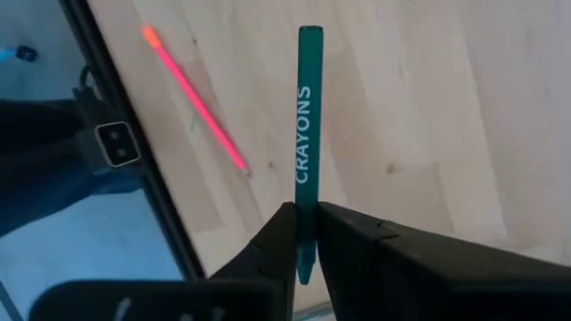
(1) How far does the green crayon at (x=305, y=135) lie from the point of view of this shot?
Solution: 9.7 centimetres
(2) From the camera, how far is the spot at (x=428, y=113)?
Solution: 28.2 centimetres
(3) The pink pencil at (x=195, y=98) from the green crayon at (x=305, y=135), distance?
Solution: 24.5 centimetres
